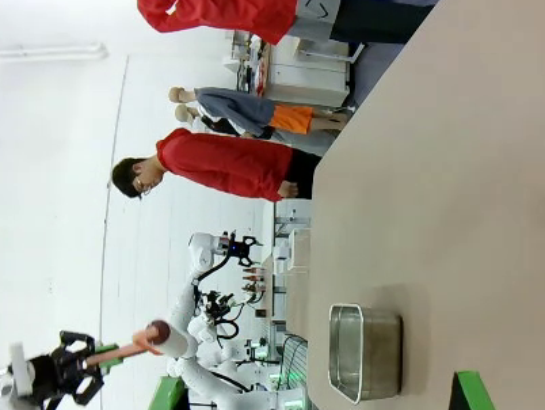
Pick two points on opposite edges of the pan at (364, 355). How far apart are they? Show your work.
Physical size ≈ 11.4 cm
Edges: (365, 307), (365, 401)
Size in pixels = 401 - 307 = 94 px
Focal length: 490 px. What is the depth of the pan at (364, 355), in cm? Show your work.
Distance from the camera = focal length × physical size / size in pixels = 490 × 11.4 / 94 = 59.4 cm
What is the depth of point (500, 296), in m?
0.39
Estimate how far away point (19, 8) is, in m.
3.71
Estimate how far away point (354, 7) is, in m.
2.02
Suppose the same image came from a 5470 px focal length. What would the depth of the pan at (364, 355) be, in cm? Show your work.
Distance from the camera = focal length × physical size / size in pixels = 5470 × 11.4 / 94 = 663.4 cm
